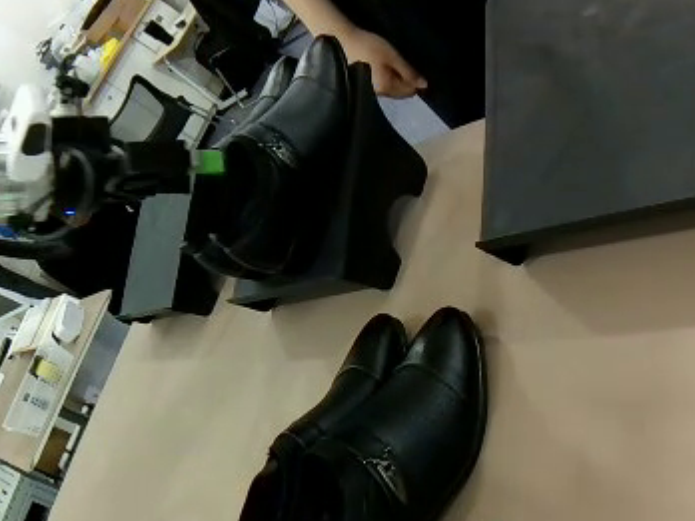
In camera coordinates, the spot at pixel (x=18, y=52) has a depth of 5.217 metres.
As for the spot at pixel (x=136, y=388) and the spot at pixel (x=216, y=364), the farther away is the spot at pixel (x=136, y=388).
The spot at pixel (x=516, y=402) has a depth from the camera of 0.525 metres.
Measured from the camera, the spot at pixel (x=584, y=172) is 0.497 metres away.
In this image, the depth of the spot at pixel (x=646, y=338) is roughly 0.469 metres.
Along the camera's viewing axis, the spot at pixel (x=380, y=402) is 0.536 metres out.
The spot at pixel (x=18, y=52) and the spot at pixel (x=584, y=172) are 5.694 metres apart.
